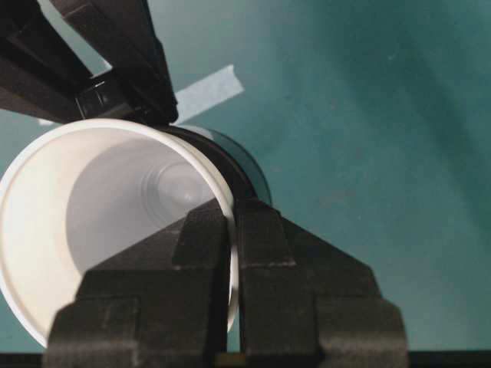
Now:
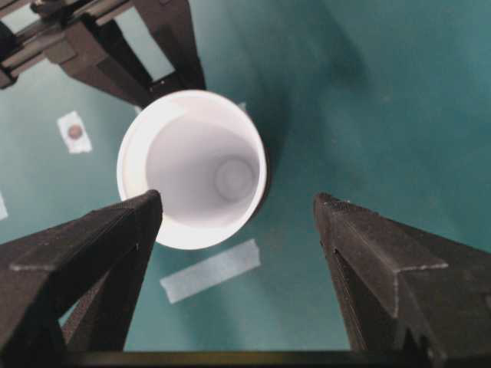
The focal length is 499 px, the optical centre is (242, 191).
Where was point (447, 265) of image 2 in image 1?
on the gripper
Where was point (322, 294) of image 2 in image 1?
hidden
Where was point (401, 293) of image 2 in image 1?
on the gripper
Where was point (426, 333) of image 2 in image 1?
on the gripper
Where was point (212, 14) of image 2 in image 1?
out of view
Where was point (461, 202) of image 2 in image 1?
[476, 177]
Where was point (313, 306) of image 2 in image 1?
hidden
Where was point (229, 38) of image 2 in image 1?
out of view
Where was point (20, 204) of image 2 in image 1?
out of view
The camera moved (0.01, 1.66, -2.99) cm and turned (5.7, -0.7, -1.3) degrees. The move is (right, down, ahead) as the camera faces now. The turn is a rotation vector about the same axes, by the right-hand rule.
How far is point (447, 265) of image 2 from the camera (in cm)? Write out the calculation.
In image 1: it moves with the camera, so can't triangulate
Depth ≈ 9.0 cm
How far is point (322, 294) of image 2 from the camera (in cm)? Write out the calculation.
In image 1: hidden, so can't triangulate
Depth ≈ 32.5 cm
